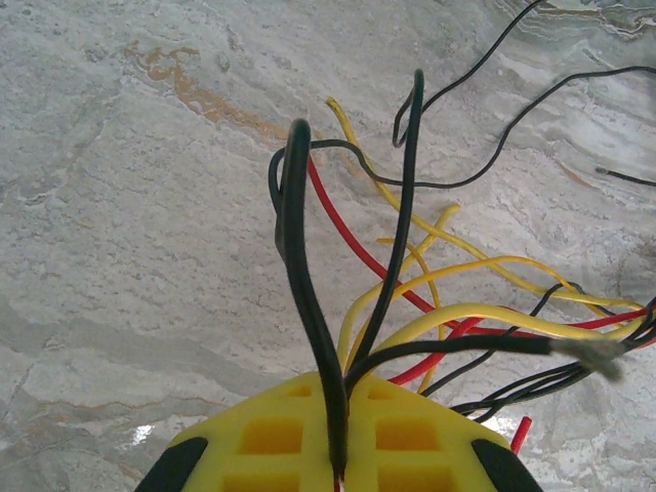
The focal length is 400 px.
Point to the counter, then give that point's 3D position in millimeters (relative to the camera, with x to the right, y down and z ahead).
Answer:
[123, 205], at (-80, -16, 153)

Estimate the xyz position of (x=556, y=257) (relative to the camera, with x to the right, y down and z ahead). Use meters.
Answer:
(0.101, 0.005, 0.181)

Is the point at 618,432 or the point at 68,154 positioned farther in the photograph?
the point at 618,432

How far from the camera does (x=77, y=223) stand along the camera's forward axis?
15.0 cm

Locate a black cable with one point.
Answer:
(297, 205)

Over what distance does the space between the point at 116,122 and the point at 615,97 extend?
22.1 cm

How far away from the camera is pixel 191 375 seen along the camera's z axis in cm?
15.5

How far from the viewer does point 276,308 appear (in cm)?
16.1

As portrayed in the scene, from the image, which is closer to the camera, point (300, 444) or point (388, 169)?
point (300, 444)

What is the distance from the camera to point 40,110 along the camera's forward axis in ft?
0.49

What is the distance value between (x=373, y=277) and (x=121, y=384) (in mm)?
106

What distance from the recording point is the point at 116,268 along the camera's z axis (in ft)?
0.50

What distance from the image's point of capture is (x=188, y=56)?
15.7 cm

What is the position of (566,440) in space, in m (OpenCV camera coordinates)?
(0.106, 0.088, 0.180)

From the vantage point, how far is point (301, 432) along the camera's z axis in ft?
0.22

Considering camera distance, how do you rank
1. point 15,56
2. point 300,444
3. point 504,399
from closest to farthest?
point 300,444, point 15,56, point 504,399

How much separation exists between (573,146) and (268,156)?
0.14 m

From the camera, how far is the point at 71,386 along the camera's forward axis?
148 mm

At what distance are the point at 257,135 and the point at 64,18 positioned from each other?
8.3 centimetres
